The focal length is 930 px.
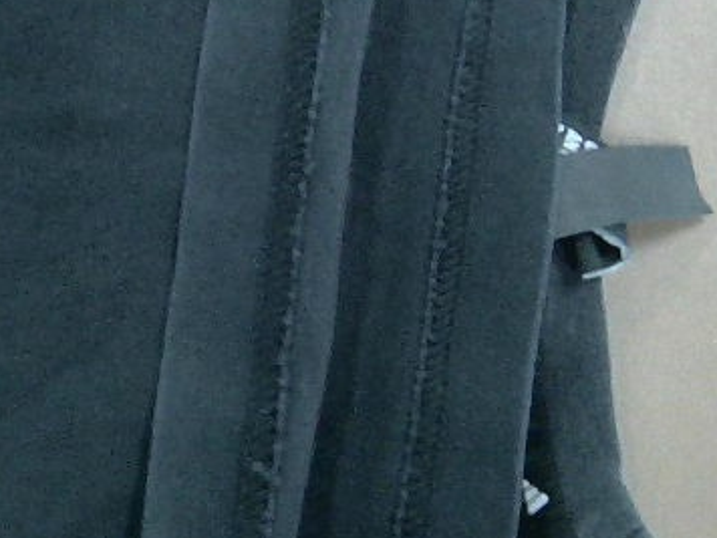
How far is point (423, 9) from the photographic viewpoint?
187mm

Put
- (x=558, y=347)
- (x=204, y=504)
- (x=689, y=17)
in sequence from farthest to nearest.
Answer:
1. (x=689, y=17)
2. (x=558, y=347)
3. (x=204, y=504)

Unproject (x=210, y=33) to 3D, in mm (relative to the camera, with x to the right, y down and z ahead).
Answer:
(-28, -45, 175)

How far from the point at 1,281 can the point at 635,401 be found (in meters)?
0.128

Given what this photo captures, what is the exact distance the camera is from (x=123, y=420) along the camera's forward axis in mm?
163

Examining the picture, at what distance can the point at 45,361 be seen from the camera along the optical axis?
16.1cm

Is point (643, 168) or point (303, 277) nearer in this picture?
point (303, 277)

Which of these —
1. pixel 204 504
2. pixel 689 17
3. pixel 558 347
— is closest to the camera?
pixel 204 504

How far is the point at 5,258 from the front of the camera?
0.532ft

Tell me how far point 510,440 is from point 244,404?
0.163ft

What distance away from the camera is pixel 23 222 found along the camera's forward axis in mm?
164

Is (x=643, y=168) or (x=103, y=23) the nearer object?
(x=103, y=23)

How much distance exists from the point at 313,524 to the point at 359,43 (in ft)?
0.299

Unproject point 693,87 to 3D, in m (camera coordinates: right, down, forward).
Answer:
(0.073, -0.040, 0.210)

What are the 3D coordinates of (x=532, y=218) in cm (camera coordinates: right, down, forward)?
(3.3, -1.0, 18.0)

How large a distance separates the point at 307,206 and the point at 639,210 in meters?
0.067

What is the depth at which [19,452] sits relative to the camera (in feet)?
0.518

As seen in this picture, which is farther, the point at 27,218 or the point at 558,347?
the point at 558,347

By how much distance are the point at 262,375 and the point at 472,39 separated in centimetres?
7.9

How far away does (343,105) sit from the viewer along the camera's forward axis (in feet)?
0.584

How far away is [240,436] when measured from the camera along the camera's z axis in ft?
0.535

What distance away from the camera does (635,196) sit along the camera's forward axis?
0.191m

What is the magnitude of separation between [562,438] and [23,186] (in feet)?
0.373
